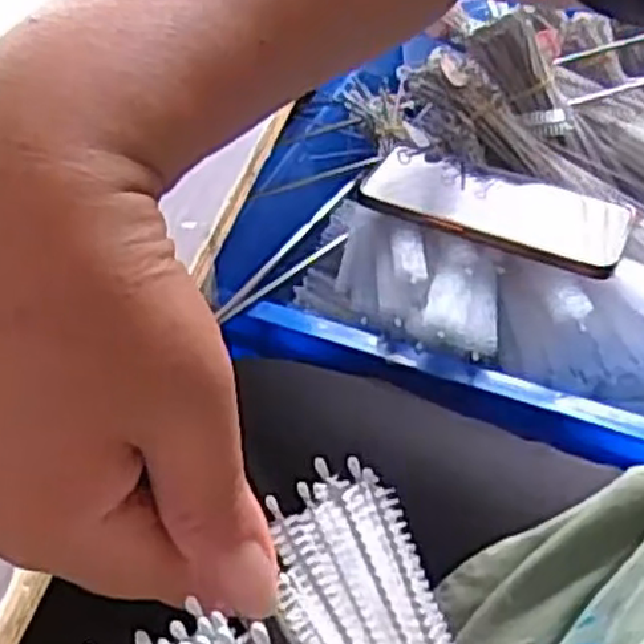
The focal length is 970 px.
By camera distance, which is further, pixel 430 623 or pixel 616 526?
pixel 616 526

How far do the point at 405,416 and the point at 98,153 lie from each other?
1.314ft

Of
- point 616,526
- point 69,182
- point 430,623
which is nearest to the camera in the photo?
point 69,182

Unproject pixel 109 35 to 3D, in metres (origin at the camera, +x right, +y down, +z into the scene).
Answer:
(-0.046, -0.062, 0.202)

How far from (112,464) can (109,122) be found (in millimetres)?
71

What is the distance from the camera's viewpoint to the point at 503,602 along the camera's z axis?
0.461 meters

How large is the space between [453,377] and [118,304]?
1.351 ft

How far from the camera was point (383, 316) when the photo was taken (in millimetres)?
602

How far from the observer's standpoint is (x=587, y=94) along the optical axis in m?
0.722

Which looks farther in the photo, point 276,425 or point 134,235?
point 276,425

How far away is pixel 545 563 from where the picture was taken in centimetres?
46.1

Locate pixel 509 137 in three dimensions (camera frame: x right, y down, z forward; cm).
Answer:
(13.1, -13.1, 69.1)

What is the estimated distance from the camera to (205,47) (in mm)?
213

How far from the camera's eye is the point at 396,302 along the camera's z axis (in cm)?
59.9

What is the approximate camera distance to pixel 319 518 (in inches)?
10.97

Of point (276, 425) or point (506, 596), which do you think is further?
point (276, 425)

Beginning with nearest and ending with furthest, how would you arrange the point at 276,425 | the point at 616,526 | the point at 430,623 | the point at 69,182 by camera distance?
the point at 69,182, the point at 430,623, the point at 616,526, the point at 276,425

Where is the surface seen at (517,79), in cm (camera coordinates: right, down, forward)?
(13.7, -17.3, 68.9)

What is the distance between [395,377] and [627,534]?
178mm

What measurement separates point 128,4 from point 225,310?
412 mm

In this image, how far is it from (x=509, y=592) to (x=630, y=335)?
0.668 ft

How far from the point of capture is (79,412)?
0.193 metres

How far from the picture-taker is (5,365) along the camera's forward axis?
18.9 cm
